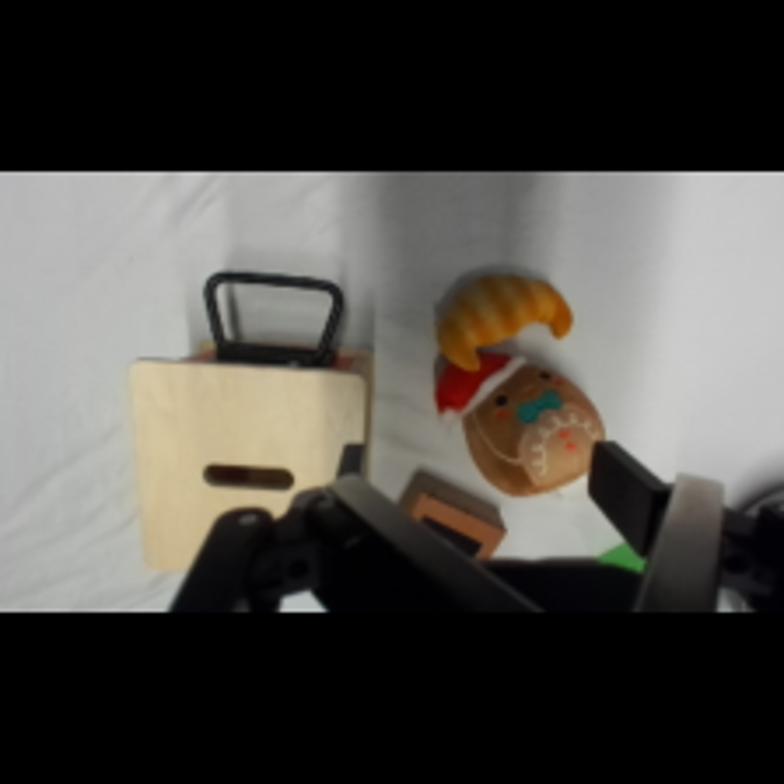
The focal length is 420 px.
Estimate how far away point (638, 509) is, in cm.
12.1
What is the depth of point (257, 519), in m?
0.102
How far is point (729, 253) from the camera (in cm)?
35.7
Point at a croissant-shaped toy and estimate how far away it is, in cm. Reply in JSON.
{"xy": [505, 309], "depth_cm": 33.2}
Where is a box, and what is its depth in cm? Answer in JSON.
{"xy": [246, 460], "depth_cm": 29.0}
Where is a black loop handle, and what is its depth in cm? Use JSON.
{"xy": [271, 320], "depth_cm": 37.1}
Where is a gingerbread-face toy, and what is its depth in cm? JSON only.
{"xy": [533, 432], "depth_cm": 32.2}
